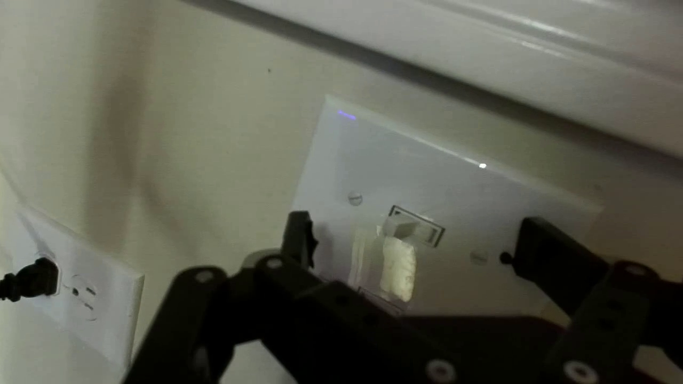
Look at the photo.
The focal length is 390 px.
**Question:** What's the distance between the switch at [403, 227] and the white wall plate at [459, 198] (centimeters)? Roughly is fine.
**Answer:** 3 cm

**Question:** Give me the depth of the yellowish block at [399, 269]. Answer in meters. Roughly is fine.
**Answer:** 0.18 m

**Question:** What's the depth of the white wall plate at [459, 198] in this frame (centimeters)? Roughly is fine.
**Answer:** 17 cm

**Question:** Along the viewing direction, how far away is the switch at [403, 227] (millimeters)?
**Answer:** 178 mm

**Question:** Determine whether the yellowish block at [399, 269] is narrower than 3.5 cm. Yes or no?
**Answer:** yes

